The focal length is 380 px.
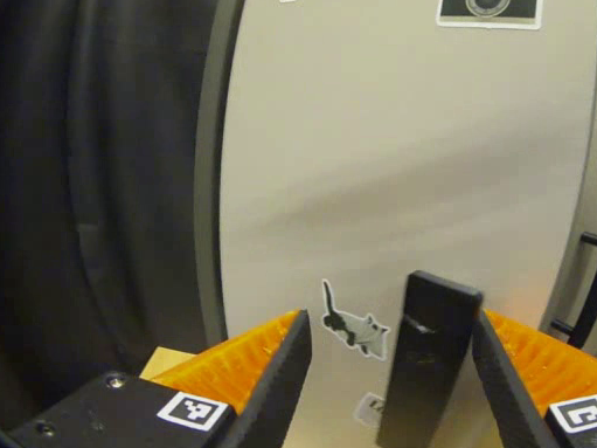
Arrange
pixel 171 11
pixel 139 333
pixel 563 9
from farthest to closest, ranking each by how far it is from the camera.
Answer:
pixel 139 333 → pixel 171 11 → pixel 563 9

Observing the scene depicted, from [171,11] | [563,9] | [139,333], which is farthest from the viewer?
[139,333]

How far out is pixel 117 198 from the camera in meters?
0.67

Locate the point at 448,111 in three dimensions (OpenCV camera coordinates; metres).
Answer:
(0.054, -0.046, 0.123)

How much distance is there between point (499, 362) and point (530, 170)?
0.245ft

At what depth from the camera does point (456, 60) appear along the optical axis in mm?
115

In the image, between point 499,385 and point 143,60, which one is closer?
point 499,385

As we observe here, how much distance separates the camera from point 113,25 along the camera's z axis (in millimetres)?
546

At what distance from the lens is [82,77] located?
544 mm

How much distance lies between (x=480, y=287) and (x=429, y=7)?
0.13m

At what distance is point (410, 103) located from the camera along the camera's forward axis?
134 mm

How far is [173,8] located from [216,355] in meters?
0.65

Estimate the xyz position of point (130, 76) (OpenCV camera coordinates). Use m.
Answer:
(-0.322, -0.272, 0.586)

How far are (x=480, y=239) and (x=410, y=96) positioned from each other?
69mm

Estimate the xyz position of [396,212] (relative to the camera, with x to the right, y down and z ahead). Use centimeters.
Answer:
(4.0, -0.5, 15.0)

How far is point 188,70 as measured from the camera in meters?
0.59

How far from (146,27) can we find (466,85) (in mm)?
644

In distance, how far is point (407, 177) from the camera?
14.3cm

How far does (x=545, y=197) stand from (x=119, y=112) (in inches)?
27.04

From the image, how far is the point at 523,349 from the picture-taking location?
4.10 inches

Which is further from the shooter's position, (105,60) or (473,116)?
(105,60)

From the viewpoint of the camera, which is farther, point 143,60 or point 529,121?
point 143,60

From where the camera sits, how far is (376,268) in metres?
0.17
